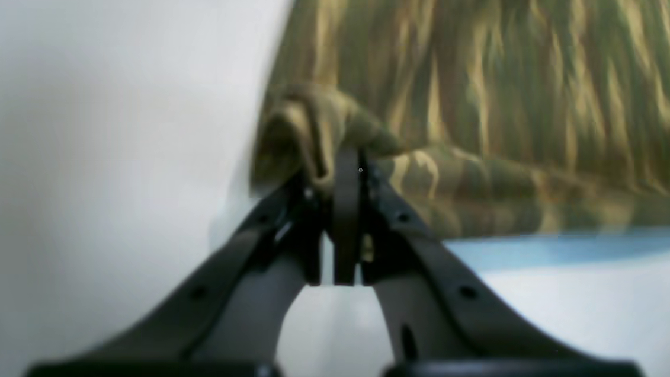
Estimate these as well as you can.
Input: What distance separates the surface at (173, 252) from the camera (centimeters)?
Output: 18.3 cm or so.
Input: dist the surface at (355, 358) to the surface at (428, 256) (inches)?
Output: It's about 5.7 in.
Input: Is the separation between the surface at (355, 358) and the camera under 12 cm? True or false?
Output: false
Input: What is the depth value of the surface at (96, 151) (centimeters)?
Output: The surface at (96, 151) sits about 18.5 cm away.
